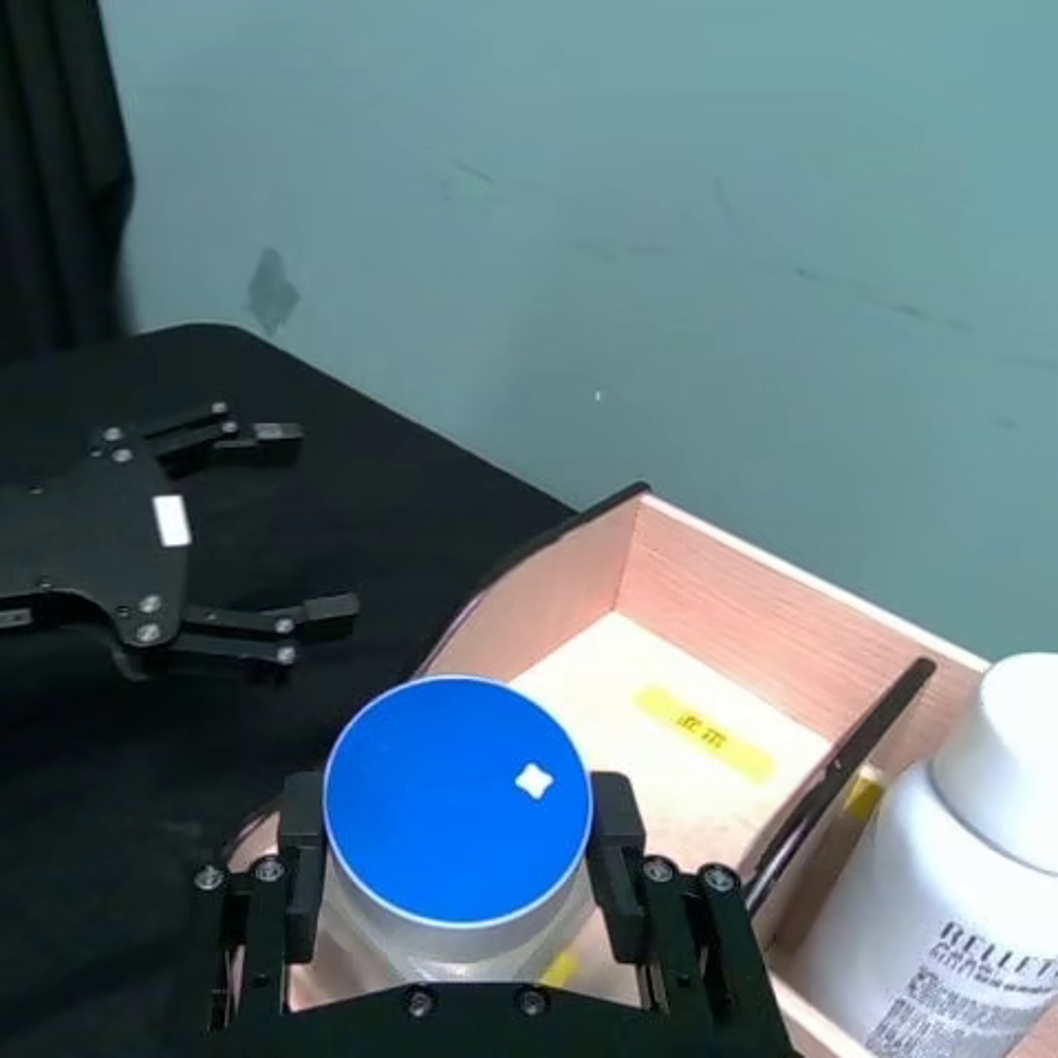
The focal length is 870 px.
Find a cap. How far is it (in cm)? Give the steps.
Location: (1032, 765)
Edge pixels: (1029, 655), (1029, 865)
Size in the image = 865 - 655 = 210 px
True size: about 3.9 cm
Distance = focal length * true size / size in the image = 870 * 3.9 / 210 = 16.2 cm
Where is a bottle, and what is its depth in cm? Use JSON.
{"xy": [979, 891], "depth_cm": 16.2}
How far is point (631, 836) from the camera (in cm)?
14.6
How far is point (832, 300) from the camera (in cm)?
40.4
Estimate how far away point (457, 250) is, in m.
0.566
